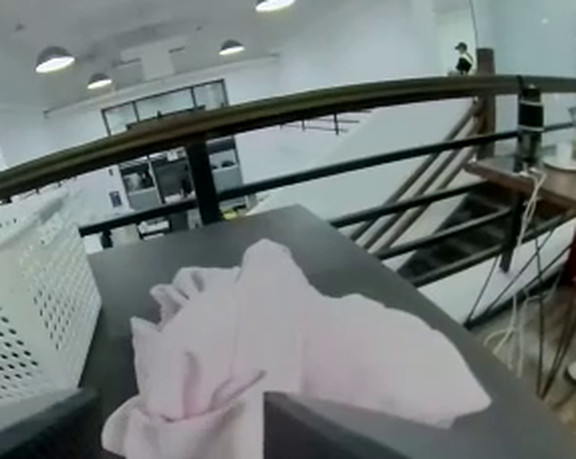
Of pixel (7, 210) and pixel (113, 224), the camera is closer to pixel (7, 210).
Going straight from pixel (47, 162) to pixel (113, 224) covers 26.8 cm.
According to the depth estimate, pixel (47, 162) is 62.5 cm from the camera.
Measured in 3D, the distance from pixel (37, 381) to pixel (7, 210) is 30.0 cm.
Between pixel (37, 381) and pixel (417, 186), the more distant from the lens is pixel (417, 186).
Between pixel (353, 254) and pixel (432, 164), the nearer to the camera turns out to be pixel (353, 254).
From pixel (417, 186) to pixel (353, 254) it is 265.4 cm.
